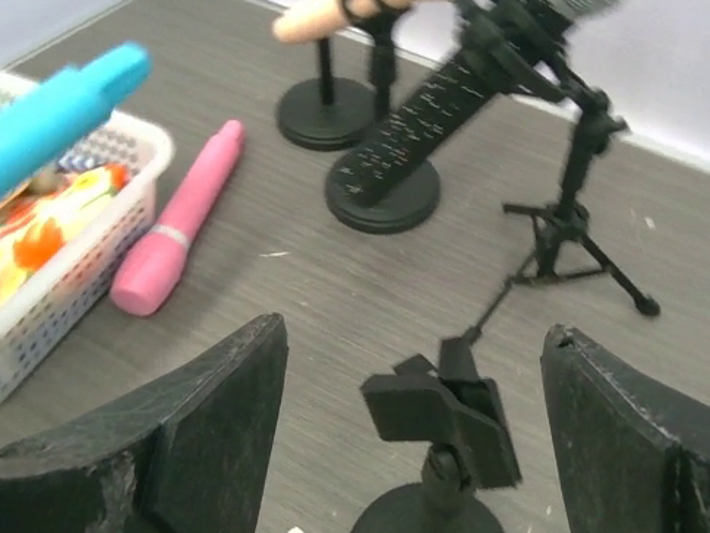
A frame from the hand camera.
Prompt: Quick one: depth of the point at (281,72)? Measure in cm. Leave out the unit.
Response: 73.9

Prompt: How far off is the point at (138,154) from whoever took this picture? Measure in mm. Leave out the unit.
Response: 535

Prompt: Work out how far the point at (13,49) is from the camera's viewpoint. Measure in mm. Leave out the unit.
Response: 843

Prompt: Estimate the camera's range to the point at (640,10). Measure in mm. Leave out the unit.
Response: 593

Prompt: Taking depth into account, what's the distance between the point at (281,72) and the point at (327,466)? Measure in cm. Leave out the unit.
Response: 46.9

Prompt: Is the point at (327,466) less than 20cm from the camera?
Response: No.

